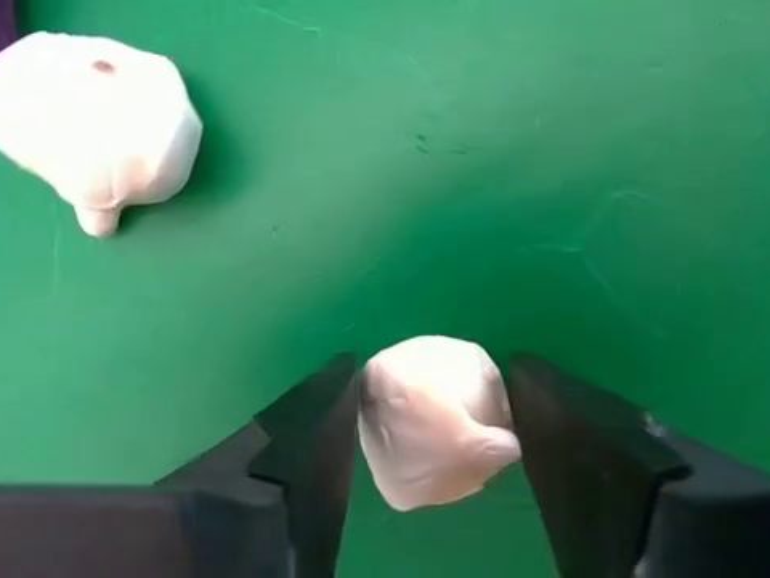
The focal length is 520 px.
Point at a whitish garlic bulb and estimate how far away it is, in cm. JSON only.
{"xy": [89, 113], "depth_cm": 9.1}
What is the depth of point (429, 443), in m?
0.10
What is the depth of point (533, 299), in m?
0.11
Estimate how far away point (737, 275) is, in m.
0.11
